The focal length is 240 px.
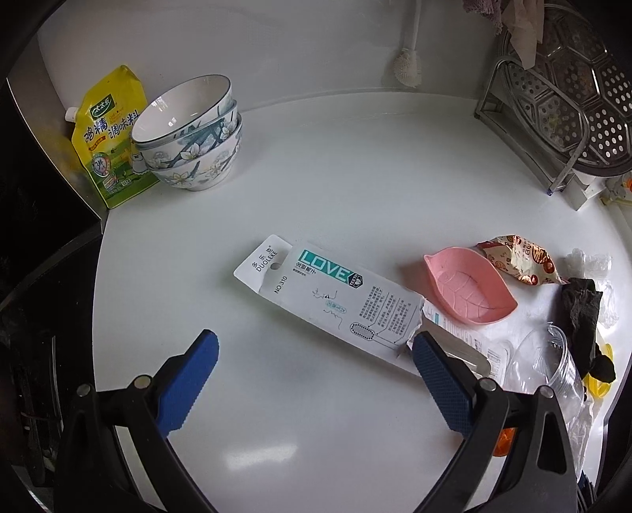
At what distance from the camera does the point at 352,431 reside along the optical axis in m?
0.141

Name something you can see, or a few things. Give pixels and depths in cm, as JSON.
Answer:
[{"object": "card", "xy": [328, 300], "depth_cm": 16.7}]

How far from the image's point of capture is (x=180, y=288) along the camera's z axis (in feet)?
0.640

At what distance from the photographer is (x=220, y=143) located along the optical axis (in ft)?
0.646

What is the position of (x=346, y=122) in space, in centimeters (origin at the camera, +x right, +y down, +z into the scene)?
(4.4, -20.5, 30.5)

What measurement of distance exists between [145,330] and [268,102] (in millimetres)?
304

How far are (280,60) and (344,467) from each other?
1.351ft

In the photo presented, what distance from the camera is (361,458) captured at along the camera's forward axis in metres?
0.130

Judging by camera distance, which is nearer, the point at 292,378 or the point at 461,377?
the point at 461,377

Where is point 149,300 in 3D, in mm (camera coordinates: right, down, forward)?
(-159, 34, 190)

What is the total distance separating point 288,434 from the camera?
14.1cm

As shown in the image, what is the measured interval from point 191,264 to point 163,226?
0.073 metres

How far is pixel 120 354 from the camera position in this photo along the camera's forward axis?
0.164 meters

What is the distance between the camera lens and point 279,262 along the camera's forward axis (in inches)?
7.46

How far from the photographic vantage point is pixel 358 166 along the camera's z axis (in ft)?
0.845

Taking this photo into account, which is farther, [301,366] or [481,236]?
[481,236]

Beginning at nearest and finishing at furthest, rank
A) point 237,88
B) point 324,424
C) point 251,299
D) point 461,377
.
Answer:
point 461,377, point 324,424, point 251,299, point 237,88

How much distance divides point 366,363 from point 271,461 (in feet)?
0.344
